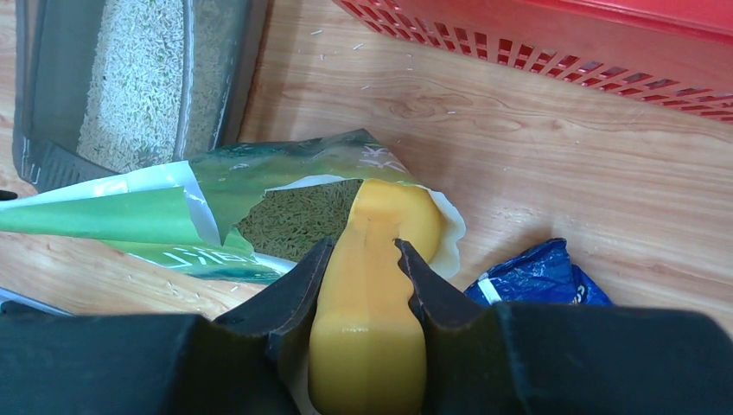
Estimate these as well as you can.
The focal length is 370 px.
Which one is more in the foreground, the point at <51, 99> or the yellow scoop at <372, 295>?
That's the yellow scoop at <372, 295>.
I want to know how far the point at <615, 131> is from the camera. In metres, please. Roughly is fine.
0.34 metres, roughly.
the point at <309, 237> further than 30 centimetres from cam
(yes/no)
no
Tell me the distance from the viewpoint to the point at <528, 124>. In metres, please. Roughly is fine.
I'd say 0.35 metres.
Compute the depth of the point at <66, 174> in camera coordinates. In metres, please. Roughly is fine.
Estimated at 0.42 metres.
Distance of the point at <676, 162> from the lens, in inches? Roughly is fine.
Roughly 13 inches from the viewpoint.
